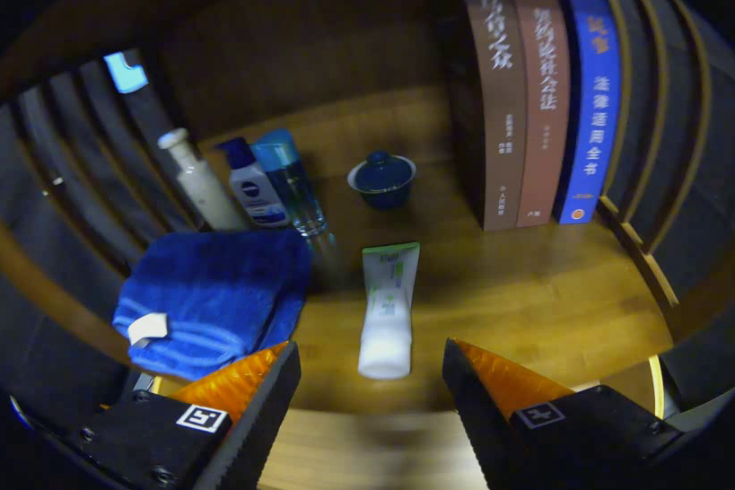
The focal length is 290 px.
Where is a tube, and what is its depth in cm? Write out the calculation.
Pixel: (389, 310)
Endpoints: (365, 310), (410, 311)
Size in pixels = sqrt((410 - 365)^2 + (311 - 310)^2) = 45 px
True size ≈ 3.3 cm
Depth = focal length * true size / size in pixels = 290 * 3.3 / 45 = 21.3 cm
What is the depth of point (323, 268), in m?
0.291
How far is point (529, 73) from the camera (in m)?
0.157
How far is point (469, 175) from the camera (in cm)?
31.0
